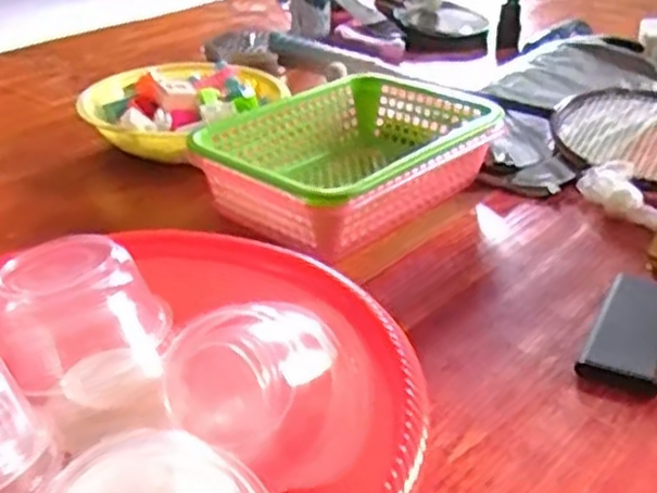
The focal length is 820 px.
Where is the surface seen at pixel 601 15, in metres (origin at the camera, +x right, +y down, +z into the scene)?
(0.569, -0.481, 1.701)

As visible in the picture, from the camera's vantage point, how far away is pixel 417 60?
1.380 metres

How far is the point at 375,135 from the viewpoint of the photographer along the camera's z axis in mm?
1014

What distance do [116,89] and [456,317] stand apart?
59.9 centimetres

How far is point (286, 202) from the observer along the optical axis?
759 millimetres

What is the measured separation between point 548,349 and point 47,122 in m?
0.759

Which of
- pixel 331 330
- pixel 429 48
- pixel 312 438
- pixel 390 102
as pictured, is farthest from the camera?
pixel 429 48

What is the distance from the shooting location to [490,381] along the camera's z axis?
24.98 inches

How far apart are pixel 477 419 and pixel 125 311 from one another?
26.1 centimetres

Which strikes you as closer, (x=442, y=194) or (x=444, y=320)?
(x=444, y=320)

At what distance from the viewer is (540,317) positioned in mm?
714

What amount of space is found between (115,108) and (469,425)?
66.0 centimetres

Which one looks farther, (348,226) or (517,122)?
(517,122)

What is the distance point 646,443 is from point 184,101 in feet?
2.172

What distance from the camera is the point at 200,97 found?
1014 mm

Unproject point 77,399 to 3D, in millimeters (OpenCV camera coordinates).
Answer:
(-155, 94, 508)

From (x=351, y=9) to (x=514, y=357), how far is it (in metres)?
0.908

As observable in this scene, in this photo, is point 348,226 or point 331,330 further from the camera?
point 348,226

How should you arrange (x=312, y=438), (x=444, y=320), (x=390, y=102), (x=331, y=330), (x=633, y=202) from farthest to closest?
(x=390, y=102) > (x=633, y=202) > (x=444, y=320) > (x=331, y=330) > (x=312, y=438)

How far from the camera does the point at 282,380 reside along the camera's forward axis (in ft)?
1.597

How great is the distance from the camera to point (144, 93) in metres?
1.016

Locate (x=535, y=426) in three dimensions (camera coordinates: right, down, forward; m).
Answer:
(0.150, 0.130, 0.591)

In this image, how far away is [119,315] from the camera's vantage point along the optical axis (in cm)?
52.7
